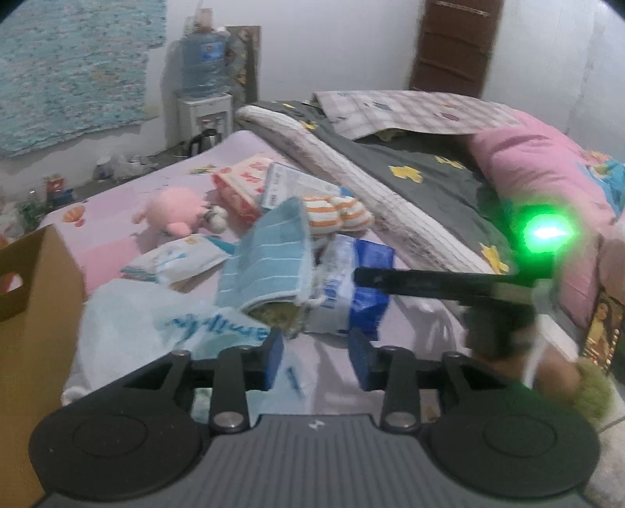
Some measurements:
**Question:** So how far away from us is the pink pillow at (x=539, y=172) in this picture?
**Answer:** 385 mm.

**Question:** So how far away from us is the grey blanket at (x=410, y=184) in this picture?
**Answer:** 503 mm.

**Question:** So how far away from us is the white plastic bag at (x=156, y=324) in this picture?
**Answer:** 200 mm.

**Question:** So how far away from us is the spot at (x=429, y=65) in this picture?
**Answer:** 2172 mm.

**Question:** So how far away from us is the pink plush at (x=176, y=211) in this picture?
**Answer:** 365 mm.

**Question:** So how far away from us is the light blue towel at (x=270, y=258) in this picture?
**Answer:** 299 mm.

